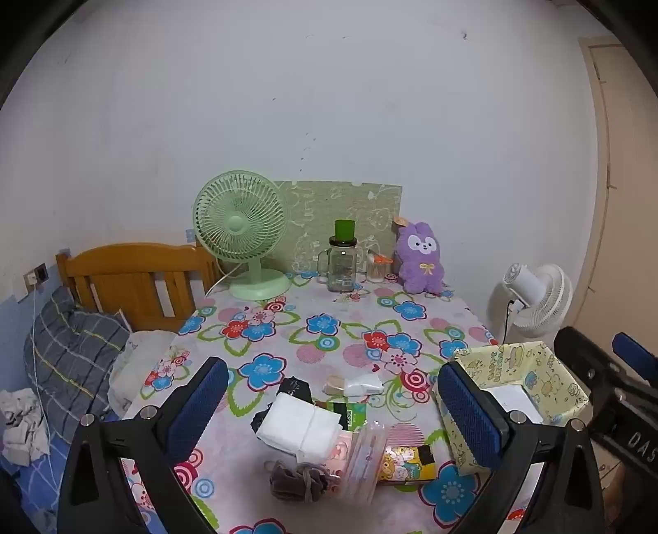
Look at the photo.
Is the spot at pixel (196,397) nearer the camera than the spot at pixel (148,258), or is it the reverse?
spot at pixel (196,397)

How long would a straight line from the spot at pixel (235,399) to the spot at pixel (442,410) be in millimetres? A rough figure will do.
313

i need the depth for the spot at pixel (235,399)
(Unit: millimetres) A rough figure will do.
346

